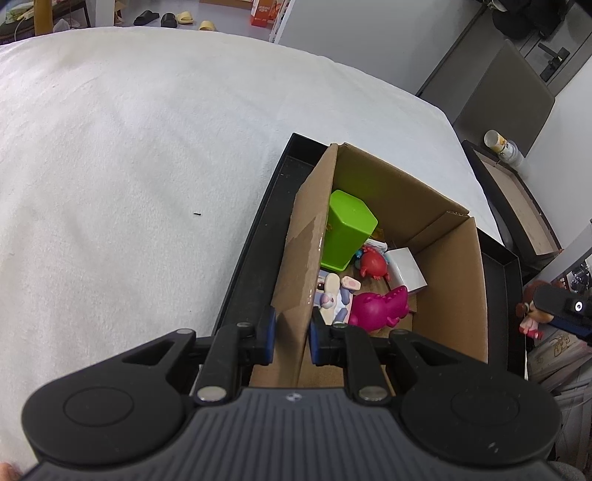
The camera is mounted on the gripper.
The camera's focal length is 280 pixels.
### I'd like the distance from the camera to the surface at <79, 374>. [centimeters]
5.3 cm

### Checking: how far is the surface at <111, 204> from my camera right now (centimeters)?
20.6 cm

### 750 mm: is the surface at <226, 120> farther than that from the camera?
no

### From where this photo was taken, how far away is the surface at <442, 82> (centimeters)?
112.4 cm

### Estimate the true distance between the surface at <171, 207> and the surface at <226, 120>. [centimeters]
14.5 cm

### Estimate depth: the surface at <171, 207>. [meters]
0.224 m

